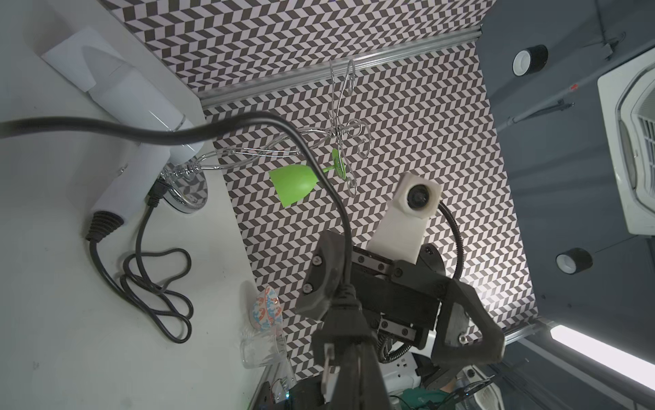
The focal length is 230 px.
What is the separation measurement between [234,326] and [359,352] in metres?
0.512

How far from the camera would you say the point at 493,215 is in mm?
843

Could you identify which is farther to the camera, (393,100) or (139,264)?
(393,100)

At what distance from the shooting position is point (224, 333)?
44.7cm

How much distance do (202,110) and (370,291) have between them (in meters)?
0.797

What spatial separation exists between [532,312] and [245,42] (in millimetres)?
1206

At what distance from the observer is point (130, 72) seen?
0.295 metres

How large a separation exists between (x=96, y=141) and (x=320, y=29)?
0.582 m

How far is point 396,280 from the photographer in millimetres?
183

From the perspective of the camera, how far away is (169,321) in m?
0.323

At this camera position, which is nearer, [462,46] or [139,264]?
[139,264]

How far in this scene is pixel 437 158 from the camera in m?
0.824

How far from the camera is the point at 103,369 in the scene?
0.225 m

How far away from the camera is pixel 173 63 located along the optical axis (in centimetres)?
56.1

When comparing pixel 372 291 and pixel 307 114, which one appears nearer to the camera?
pixel 372 291

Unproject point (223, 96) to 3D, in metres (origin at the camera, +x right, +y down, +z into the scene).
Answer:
(-0.393, -0.369, 0.725)

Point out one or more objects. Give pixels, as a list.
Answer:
- thick black cord (247, 119)
- black plug (346, 316)

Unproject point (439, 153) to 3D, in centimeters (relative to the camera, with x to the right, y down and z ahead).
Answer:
(33.4, -22.7, 82.6)
